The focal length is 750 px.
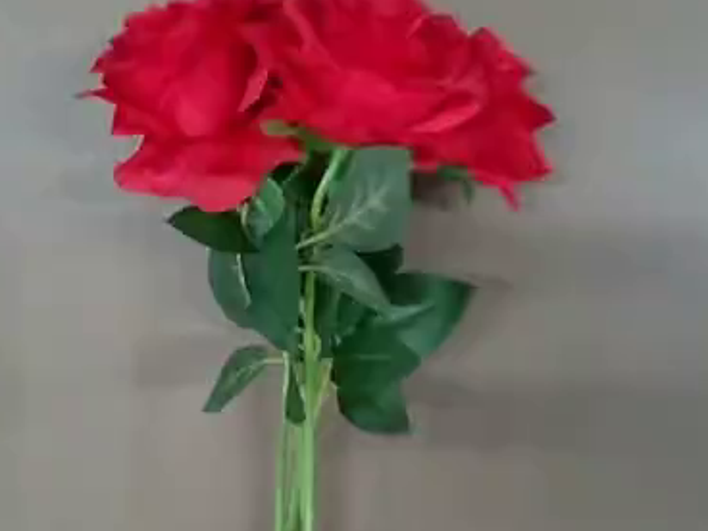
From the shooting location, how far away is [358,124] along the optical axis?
28.7 centimetres

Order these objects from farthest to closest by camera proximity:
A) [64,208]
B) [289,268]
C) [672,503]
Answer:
[672,503] → [64,208] → [289,268]

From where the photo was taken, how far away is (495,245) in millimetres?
398

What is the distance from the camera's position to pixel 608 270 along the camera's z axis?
0.40m

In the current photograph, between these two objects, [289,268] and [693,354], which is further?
[693,354]

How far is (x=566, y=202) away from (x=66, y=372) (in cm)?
28.1

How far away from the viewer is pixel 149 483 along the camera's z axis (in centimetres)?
40.2

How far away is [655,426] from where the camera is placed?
0.41 metres

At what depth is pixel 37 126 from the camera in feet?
1.26

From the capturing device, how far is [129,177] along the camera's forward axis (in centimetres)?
32.2

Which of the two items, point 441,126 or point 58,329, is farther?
point 58,329

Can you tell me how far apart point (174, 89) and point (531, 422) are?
25.3 centimetres

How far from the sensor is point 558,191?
1.303 feet

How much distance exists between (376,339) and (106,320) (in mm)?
154

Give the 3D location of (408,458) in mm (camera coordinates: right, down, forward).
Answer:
(30, 106, 407)

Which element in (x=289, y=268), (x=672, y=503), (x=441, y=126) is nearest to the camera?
(x=441, y=126)

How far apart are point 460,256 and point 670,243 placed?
4.29 inches

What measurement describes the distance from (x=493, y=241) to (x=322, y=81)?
0.16 metres

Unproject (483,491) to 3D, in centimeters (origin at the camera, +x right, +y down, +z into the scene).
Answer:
(7.1, 12.5, 41.0)

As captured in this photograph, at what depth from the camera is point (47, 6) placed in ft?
1.24

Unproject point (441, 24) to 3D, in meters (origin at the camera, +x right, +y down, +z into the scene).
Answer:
(0.033, -0.093, 0.297)

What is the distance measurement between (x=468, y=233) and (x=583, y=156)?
0.07 metres
